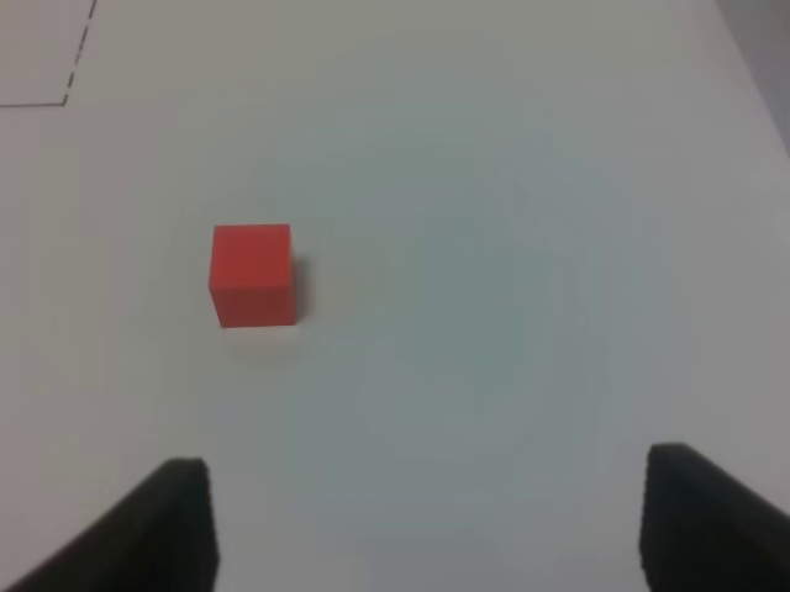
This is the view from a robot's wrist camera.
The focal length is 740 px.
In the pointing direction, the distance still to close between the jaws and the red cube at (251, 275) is 258 mm.
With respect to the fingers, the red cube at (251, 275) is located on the left.
